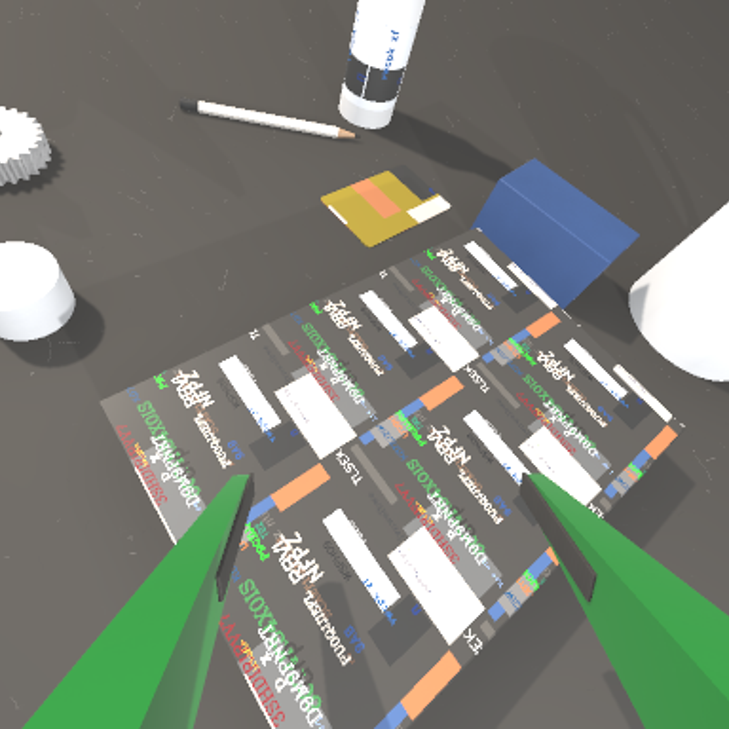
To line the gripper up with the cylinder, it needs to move 6.5 inches to the left.
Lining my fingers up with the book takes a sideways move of 0.3 inches to the right.
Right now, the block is 8.7 inches from the gripper tips.
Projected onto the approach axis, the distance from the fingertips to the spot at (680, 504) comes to 3.5 inches.
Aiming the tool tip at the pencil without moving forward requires 2.9 inches to the left and 5.6 inches up.
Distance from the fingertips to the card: 9.5 inches.
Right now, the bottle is 12.5 inches from the gripper tips.
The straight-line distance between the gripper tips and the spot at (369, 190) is 9.9 inches.
